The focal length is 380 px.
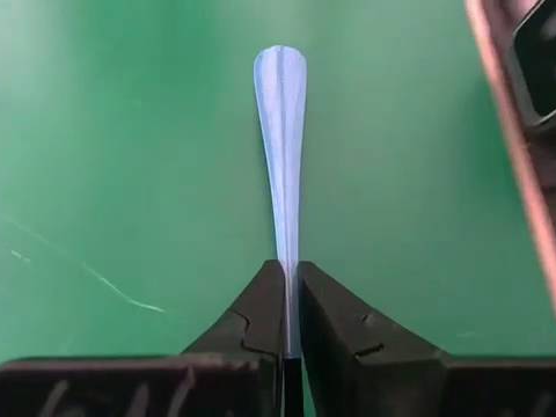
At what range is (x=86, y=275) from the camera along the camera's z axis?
125mm

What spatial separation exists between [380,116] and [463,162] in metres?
0.036

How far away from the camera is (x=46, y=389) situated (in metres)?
0.034

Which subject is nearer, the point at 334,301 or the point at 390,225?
the point at 334,301

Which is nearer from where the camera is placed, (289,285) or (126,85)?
(289,285)

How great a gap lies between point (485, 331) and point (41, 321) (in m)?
0.144

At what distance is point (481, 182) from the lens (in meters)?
0.142

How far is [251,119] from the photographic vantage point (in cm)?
15.0

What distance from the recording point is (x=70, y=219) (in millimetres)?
132

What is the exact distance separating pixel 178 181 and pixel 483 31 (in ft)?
0.486

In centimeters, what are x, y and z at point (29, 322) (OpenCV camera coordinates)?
(-8.2, 3.8, 11.8)

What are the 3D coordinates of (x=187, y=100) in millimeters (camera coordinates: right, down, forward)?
(-38, -45, 153)

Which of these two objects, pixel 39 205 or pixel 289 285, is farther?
pixel 39 205

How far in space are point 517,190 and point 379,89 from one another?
6.4cm

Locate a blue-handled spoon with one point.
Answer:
[282,163]

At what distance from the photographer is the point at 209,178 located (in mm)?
140

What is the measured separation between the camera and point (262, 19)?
0.560 ft

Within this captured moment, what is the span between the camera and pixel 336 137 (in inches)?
5.82
